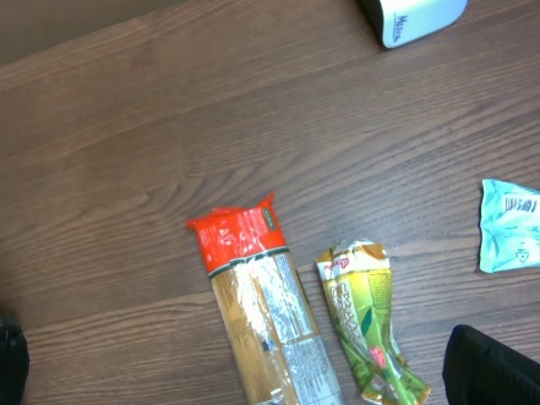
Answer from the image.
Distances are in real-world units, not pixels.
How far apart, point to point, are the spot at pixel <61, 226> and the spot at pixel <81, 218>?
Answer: 2.7 cm
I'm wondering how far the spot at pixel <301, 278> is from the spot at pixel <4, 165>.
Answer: 40.7 cm
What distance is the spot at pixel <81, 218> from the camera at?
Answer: 44.7 cm
